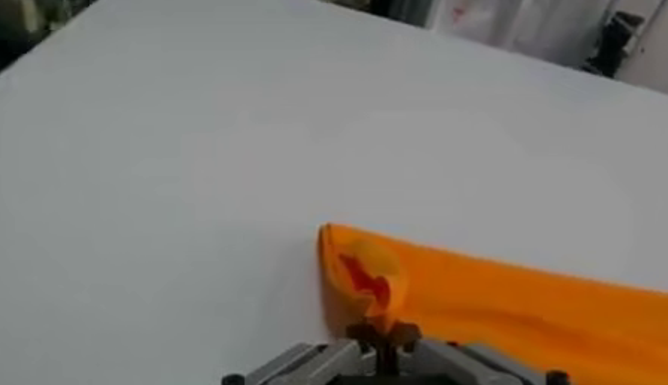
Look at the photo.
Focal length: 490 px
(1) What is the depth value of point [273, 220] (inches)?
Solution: 11.4 in
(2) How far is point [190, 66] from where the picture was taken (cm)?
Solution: 40.9 cm
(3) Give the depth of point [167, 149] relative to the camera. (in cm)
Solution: 31.7 cm
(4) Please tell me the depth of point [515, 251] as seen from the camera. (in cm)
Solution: 31.7 cm
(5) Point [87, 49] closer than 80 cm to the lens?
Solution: Yes
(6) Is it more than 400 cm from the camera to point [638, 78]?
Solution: No
